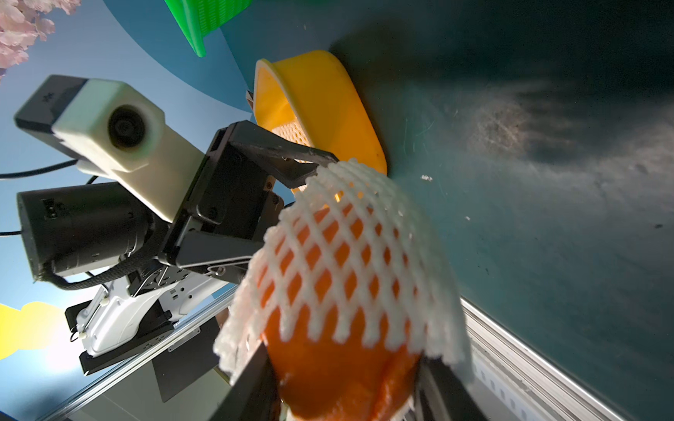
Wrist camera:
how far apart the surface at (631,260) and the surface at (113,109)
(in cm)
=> 24.7 cm
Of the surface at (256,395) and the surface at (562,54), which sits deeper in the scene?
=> The surface at (562,54)
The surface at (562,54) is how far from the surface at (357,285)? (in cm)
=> 11.5 cm
